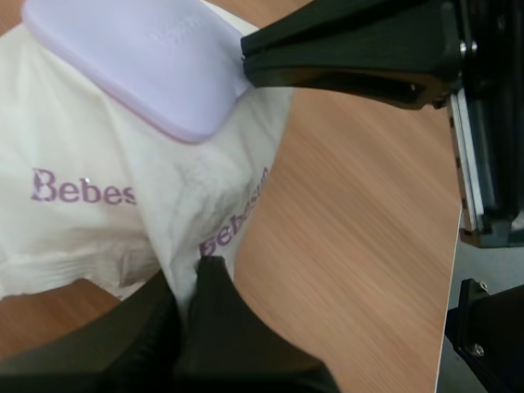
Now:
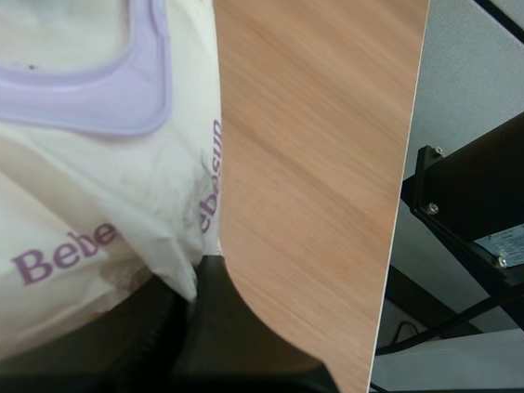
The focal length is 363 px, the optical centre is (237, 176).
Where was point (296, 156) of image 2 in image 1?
[347, 277]
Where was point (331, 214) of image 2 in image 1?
[377, 342]
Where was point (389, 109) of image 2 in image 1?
[434, 236]
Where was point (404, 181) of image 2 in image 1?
[448, 314]
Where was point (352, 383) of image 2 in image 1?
out of view
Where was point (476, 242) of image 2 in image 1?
out of view
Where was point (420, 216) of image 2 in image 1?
[464, 355]
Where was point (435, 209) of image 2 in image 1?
[480, 351]
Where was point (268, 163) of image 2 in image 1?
[322, 281]
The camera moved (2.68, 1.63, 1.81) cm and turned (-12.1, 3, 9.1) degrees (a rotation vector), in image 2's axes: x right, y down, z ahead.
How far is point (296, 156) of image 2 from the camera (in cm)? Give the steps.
Same point in image 1: (347, 277)
Lens distortion: small
Corrected for the turn = (347, 277) rotated by (12.1, -3, -9.1) degrees = (332, 181)
Disparity in x = 332 - 296 = 36 px
Pixels from centre = 332 - 237 = 95 px
Depth = (focal length * move right - pixels from centre * move ahead) / disparity = (363 * 2.68 - 95 * 1.81) / 36 = (972.84 - 171.95) / 36 = 800.89 / 36 = 22.2 cm
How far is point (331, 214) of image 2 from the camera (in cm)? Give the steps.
Same point in image 1: (377, 342)
Lens distortion: small
Corrected for the turn = (377, 342) rotated by (12.1, -3, -9.1) degrees = (364, 234)
Disparity in x = 364 - 331 = 33 px
Pixels from centre = 364 - 237 = 127 px
Depth = (focal length * move right - pixels from centre * move ahead) / disparity = (363 * 2.68 - 127 * 1.81) / 33 = (972.84 - 229.87) / 33 = 742.97 / 33 = 22.5 cm
